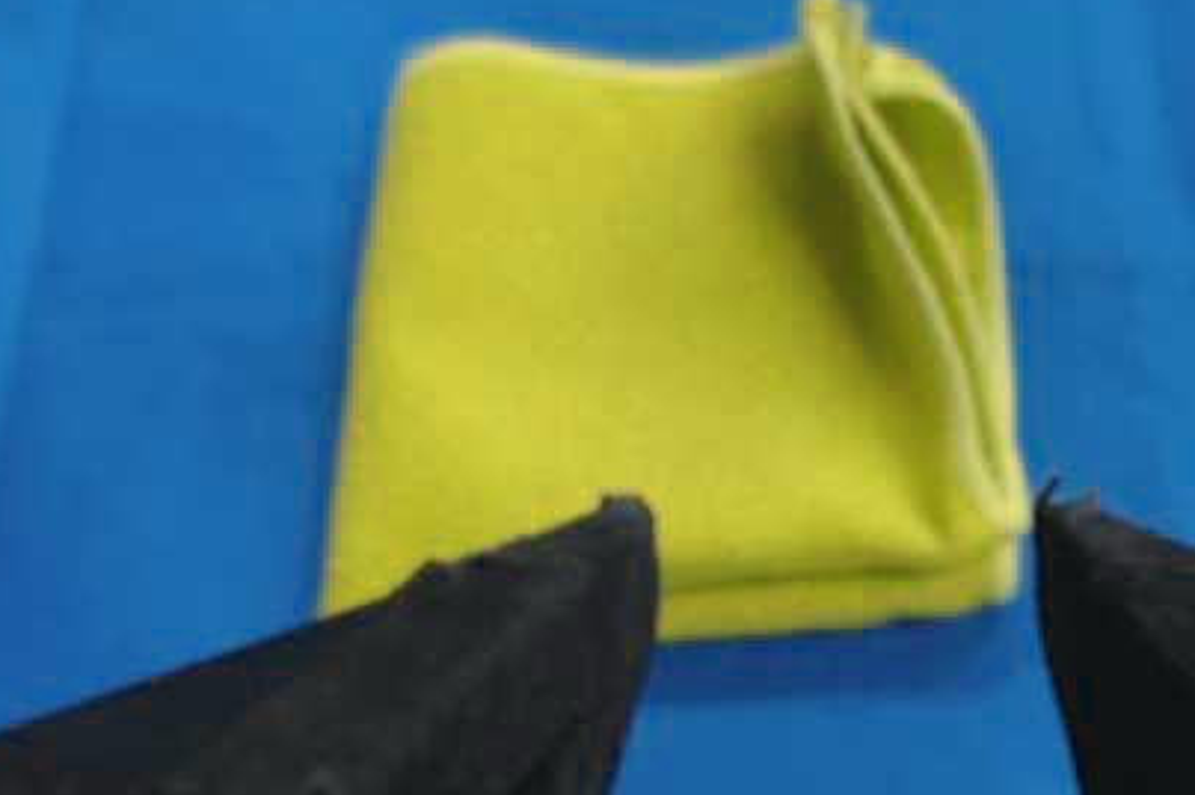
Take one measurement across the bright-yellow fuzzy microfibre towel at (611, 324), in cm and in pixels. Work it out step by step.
Real size ≈ 13.2 cm
Endpoints: (353, 346), (1006, 292)
Size in the image = sqrt((1006 - 353)^2 + (346 - 292)^2) = 655 px
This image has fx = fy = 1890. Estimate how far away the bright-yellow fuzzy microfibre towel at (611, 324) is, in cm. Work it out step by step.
Distance from the camera = focal length * real size / size in the image = 1890 * 13.2 / 655 = 38.1 cm
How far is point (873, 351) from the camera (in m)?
0.364
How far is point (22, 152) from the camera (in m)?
0.450
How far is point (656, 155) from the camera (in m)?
0.401
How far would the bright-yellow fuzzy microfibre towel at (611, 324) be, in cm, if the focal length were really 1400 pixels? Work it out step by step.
Distance from the camera = focal length * real size / size in the image = 1400 * 13.2 / 655 = 28.2 cm
